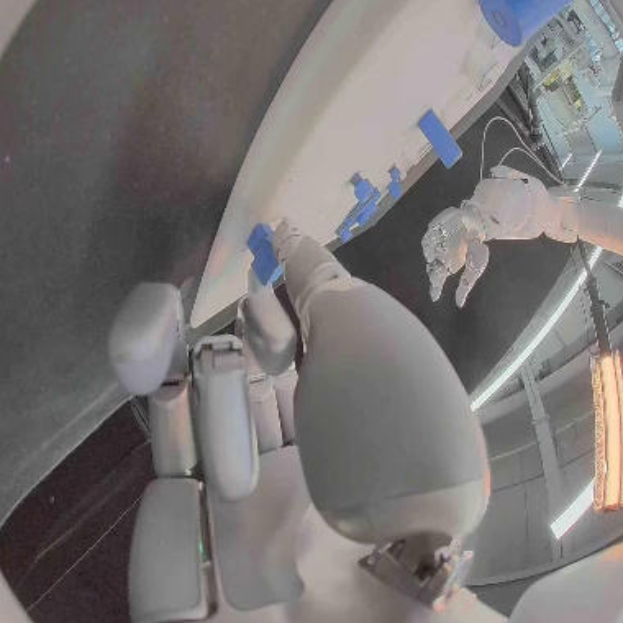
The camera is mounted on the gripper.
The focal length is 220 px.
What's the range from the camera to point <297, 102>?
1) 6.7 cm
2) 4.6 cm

1

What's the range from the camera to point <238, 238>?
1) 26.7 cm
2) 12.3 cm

2

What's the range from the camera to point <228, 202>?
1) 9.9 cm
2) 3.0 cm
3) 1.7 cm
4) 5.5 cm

1

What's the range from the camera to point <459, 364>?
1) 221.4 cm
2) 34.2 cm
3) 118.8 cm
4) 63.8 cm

3

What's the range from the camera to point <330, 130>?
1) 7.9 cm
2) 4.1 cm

1

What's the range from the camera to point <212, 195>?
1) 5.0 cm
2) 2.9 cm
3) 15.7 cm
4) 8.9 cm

4

